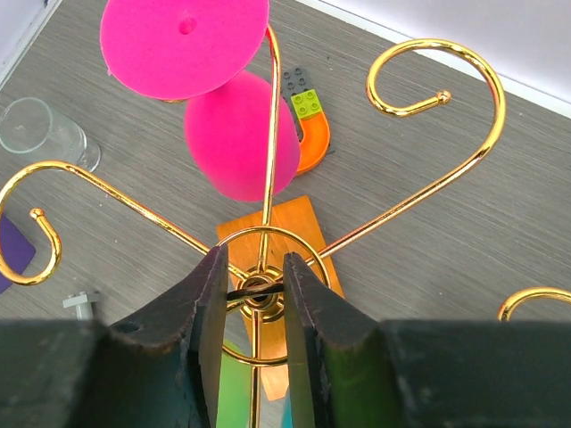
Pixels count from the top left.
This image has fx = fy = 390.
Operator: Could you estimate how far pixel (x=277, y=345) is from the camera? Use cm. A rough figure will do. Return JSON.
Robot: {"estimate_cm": 43}
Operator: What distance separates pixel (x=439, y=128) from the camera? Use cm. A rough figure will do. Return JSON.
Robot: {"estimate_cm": 50}
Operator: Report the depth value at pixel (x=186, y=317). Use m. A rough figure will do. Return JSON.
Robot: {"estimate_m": 0.08}
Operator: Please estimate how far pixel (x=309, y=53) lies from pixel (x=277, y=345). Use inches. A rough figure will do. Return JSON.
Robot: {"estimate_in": 15}
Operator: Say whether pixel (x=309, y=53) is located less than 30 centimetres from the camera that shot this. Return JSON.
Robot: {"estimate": false}
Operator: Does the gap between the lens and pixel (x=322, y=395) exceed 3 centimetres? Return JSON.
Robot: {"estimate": true}
